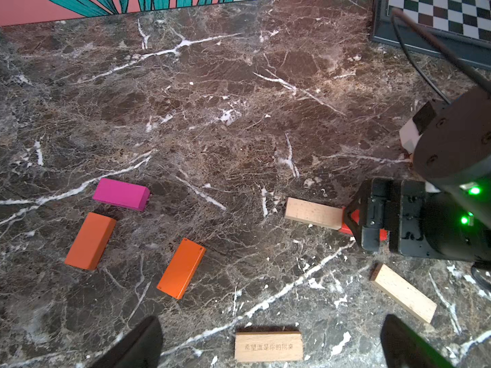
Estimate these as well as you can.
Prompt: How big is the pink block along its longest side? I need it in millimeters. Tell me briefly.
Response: At full length, the pink block measures close to 64mm.

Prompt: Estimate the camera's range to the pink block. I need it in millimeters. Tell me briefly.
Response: The pink block has a depth from the camera of 293mm.

